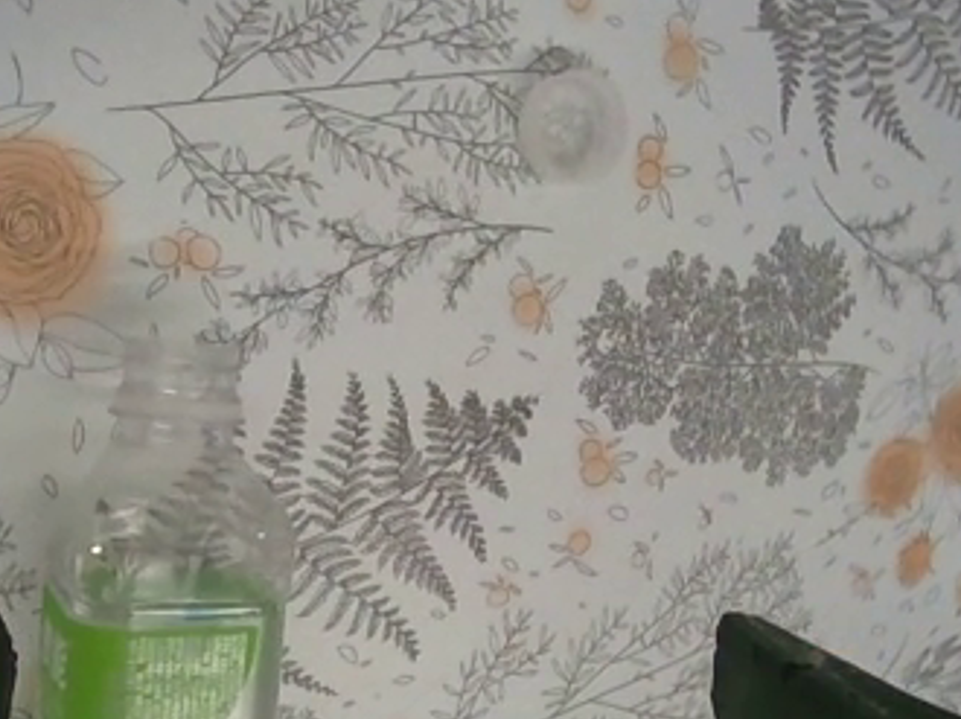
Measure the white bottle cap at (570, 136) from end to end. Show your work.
True span ≈ 3.2 cm
Opposite edges: (570, 71), (570, 181)
Apparent span = 181 − 71 = 110 px
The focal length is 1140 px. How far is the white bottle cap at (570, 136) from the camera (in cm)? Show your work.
Depth = focal length × true span ÷ apparent span = 1140 × 3.2 ÷ 110 = 33.2 cm
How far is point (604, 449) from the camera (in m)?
0.376
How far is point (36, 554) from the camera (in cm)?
30.4
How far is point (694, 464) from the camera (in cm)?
39.3
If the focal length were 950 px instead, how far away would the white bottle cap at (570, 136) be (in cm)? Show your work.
Depth = focal length × true span ÷ apparent span = 950 × 3.2 ÷ 110 = 27.6 cm
